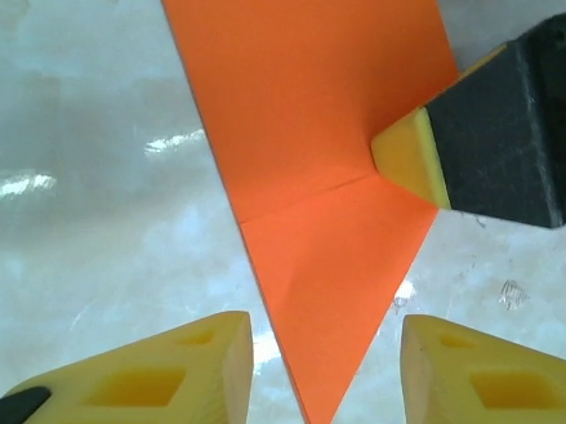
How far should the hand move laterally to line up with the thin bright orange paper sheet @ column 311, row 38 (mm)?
left by 7
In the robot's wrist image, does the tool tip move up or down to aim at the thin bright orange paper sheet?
up
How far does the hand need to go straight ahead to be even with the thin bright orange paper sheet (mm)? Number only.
130
